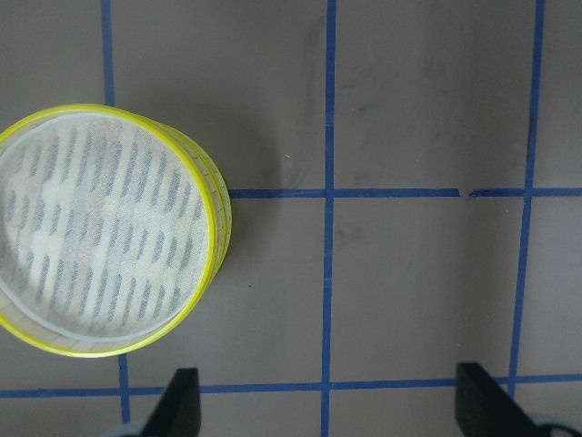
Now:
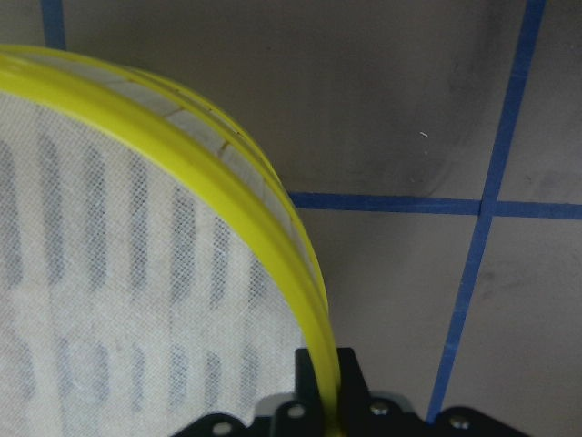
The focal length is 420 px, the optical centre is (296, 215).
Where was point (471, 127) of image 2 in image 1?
[311, 151]
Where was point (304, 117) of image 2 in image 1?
[227, 151]
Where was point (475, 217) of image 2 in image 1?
[323, 198]
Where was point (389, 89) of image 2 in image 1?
[267, 135]
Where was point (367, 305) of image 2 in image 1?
[273, 254]
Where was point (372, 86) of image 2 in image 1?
[258, 135]
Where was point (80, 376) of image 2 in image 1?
[120, 251]
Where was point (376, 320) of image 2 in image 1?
[280, 264]
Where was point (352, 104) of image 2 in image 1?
[250, 143]
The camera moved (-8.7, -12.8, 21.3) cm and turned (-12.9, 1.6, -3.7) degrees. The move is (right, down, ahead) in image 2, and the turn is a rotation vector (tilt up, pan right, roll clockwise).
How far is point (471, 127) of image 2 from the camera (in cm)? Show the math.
In image 1: (311, 151)
Lens distortion: small
Corrected for the turn = (311, 151) rotated by (12.9, -1.6, 3.7) degrees = (307, 50)
Shift in x = 307 - 471 = -164 px
Pixels from centre = 307 - 296 = 11 px
Depth = (focal length · move right - pixels from centre · move ahead) / shift = (420 · (-8.7) - 11 · 21.3) / (-164) = (-3654 - 234.3) / (-164) = -3888.3 / (-164) = 23.7 cm
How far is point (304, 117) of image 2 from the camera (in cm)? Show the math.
In image 1: (227, 151)
Lens distortion: small
Corrected for the turn = (227, 151) rotated by (12.9, -1.6, 3.7) degrees = (218, 43)
Shift in x = 218 - 304 = -86 px
Pixels from centre = 218 - 296 = -78 px
Depth = (focal length · move right - pixels from centre · move ahead) / shift = (420 · (-8.7) - (-78) · 21.3) / (-86) = (-3654 - (-1661.4)) / (-86) = -1992.6 / (-86) = 23.2 cm
